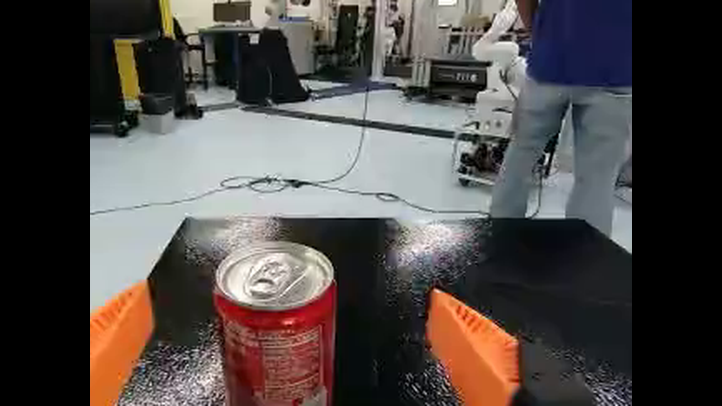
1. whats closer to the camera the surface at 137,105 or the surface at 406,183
The surface at 406,183 is nearer.
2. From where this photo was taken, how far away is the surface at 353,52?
Around 7.75 meters.
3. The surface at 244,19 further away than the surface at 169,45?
yes
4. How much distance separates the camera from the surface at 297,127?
Approximately 4.36 meters.
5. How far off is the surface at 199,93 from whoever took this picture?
It's roughly 6.12 meters from the lens.
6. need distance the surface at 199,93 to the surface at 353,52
3.10 meters
